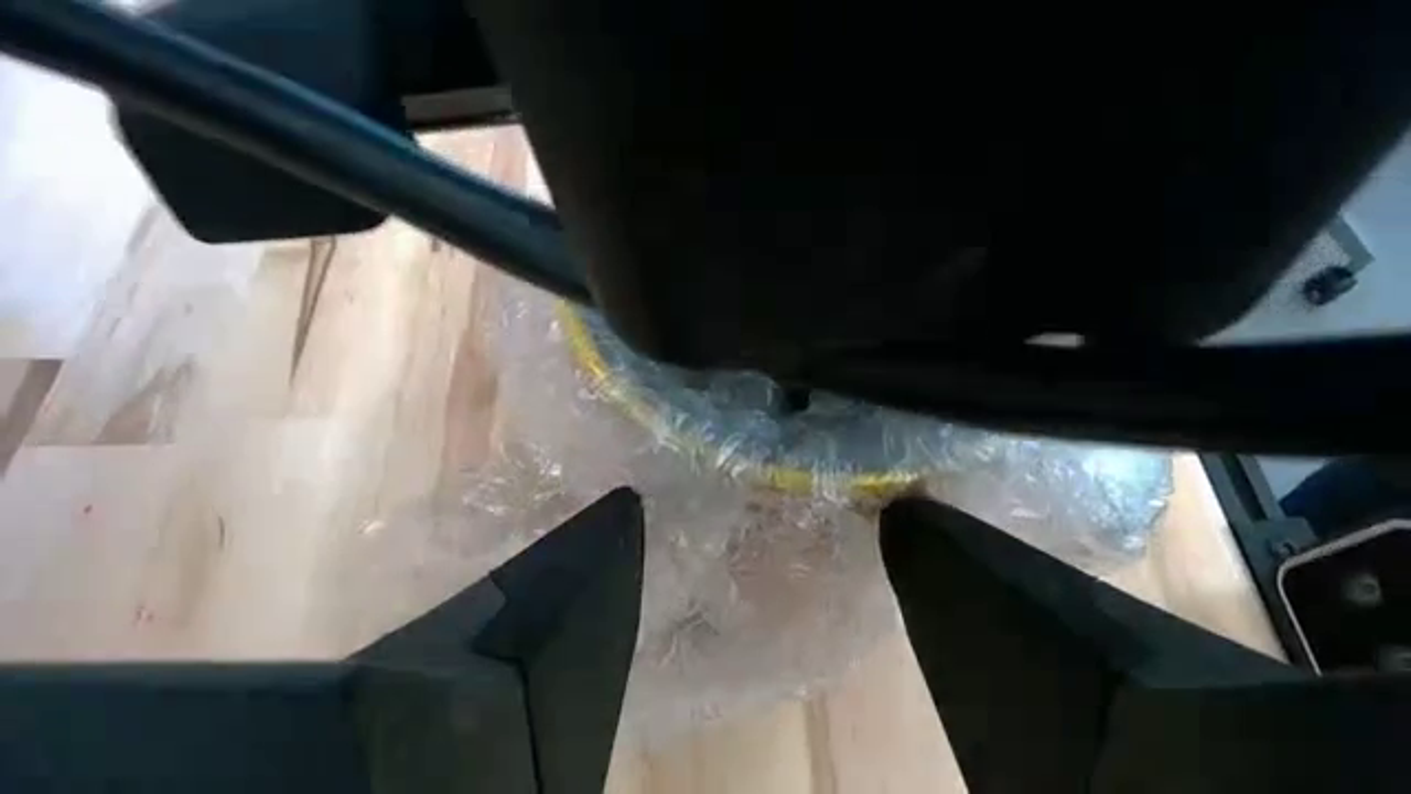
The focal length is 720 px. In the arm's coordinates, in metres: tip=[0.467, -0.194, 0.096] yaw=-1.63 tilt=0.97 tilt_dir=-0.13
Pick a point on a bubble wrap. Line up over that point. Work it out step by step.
Bubble wrap: at (761, 481)
Going straight down, the gripper lands at: (776, 537)
Offset right in the picture ≈ -0.002 m
Offset up in the picture ≈ 0.006 m
Picture right, in the arm's axes = (cos(yaw), sin(yaw)) = (cos(-1.63), sin(-1.63)) = (-0.059, -0.998)
Picture up, in the arm's axes = (-sin(yaw), cos(yaw)) = (0.998, -0.059)
Move = offset right × picture right + offset up × picture up = -0.002 × (-0.059, -0.998) + 0.006 × (0.998, -0.059) = (0.006, 0.002) m
Target = tip + move = (0.467, -0.194) + (0.006, 0.002) = (0.473, -0.192) m
Distance to move = √(0.006² + 0.002²) = 0.006 m
Lined up to begin with (within 0.02 m)? 0.006 < 0.02, so yes
